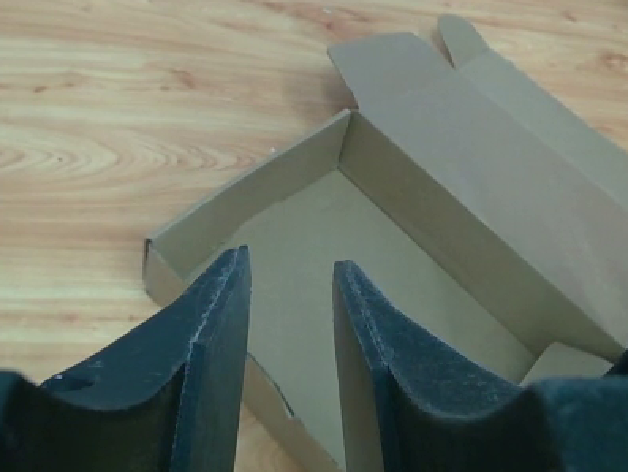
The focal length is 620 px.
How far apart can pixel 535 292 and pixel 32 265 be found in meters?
0.335

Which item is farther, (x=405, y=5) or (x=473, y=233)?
(x=405, y=5)

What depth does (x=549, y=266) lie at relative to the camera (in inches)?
16.71

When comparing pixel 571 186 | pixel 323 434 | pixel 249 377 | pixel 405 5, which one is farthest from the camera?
pixel 405 5

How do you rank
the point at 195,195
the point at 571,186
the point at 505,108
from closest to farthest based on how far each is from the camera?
the point at 195,195 → the point at 571,186 → the point at 505,108

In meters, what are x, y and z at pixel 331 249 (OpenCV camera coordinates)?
(0.012, 0.009, 0.456)

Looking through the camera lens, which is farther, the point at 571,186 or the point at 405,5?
the point at 405,5

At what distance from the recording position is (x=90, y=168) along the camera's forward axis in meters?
0.443

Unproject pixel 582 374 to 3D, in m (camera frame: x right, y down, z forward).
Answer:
(0.170, 0.087, 0.404)

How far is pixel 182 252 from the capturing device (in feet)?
1.298

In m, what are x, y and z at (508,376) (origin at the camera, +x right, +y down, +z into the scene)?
(0.134, 0.096, 0.438)

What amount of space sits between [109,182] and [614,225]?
37.8 centimetres

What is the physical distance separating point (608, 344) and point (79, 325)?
33.7 centimetres

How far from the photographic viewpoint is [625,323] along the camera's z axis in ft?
1.357

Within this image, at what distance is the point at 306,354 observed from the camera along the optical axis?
412 millimetres

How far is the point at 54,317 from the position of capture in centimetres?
38.5

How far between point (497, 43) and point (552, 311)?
0.318m

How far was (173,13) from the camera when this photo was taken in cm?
53.9

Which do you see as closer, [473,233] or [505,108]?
[473,233]

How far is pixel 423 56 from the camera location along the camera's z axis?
1.770ft

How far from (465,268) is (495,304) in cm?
3.3

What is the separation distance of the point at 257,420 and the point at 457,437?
1.160 feet

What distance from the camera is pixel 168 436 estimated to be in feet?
0.201
